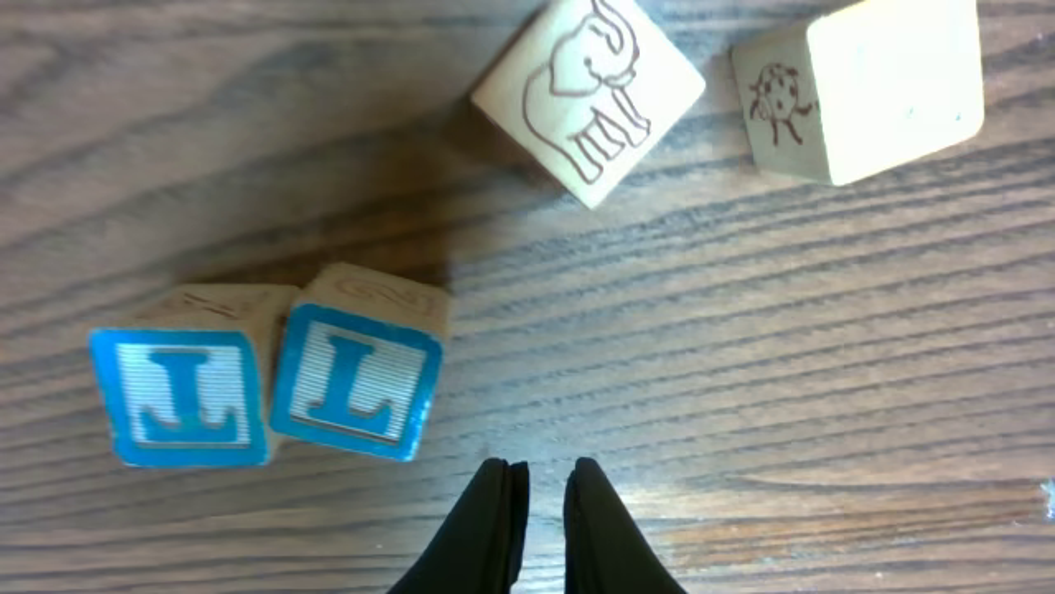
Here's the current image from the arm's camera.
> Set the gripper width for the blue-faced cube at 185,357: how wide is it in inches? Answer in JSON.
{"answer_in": 1.2}
